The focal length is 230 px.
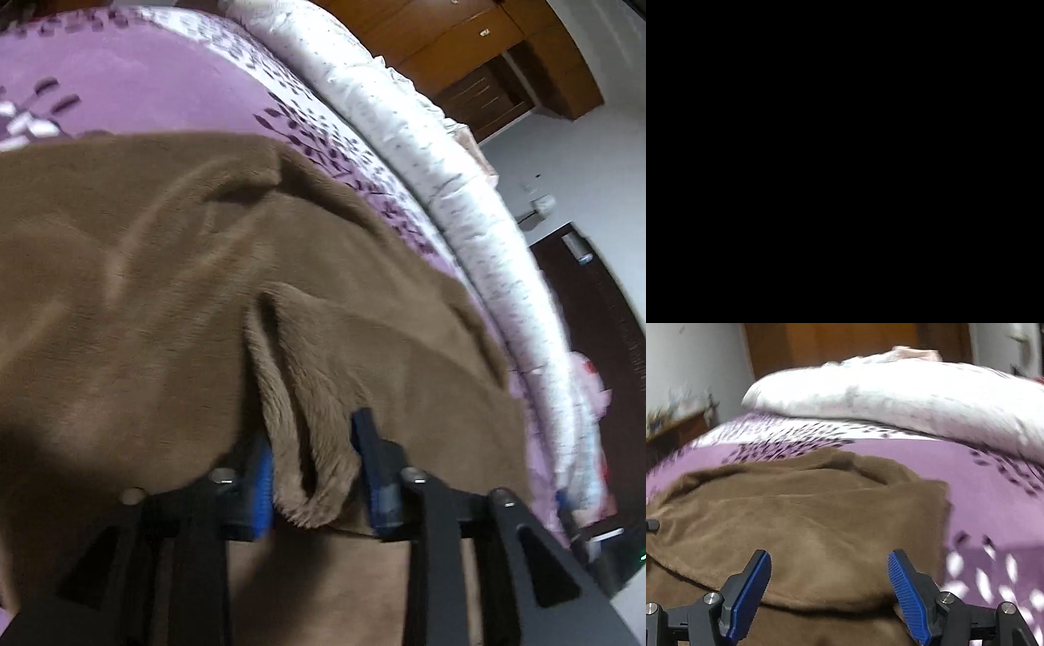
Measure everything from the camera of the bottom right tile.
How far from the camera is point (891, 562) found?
11.0 centimetres

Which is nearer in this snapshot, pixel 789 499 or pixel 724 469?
pixel 789 499

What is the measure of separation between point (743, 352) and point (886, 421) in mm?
3498

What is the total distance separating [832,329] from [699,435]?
186.3 cm

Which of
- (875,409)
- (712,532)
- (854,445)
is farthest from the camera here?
(875,409)

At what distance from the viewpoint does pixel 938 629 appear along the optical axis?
0.061 meters

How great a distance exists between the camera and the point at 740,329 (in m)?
2.695

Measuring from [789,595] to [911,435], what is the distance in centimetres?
43.0

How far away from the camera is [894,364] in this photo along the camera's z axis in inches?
21.27

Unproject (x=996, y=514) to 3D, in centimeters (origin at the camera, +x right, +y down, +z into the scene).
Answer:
(19.1, 3.5, 23.6)

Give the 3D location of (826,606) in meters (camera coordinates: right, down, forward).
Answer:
(-0.014, 0.095, 0.157)

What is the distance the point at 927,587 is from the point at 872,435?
45.3 cm

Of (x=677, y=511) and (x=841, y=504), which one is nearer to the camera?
(x=841, y=504)

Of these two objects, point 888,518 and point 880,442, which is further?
point 880,442

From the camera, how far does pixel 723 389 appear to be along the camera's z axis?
2555mm

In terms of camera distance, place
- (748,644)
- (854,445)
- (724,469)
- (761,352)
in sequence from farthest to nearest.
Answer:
(761,352) → (854,445) → (724,469) → (748,644)

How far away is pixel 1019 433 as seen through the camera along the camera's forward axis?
0.309m

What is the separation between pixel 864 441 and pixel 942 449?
0.542ft

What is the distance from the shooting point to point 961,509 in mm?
257

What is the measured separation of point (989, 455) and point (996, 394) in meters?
0.123

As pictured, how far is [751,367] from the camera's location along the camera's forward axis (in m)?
3.131

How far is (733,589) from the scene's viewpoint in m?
0.075

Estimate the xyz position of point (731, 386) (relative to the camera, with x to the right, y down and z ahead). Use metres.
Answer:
(-1.588, -1.430, 2.724)
